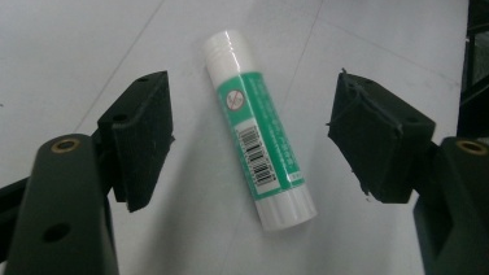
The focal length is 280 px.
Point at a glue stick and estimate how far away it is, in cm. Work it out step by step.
Pixel: (260, 134)
Endpoints: (218, 32), (292, 226)
Size in pixels = √((292 − 218)² + (226 − 32)²) = 208 px
Physical size ≈ 9.6 cm
Depth = focal length × physical size ÷ size in pixels = 280 × 9.6 ÷ 208 = 12.9 cm
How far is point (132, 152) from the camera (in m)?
0.074
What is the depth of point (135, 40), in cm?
15.7
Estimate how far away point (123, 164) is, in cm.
7.4
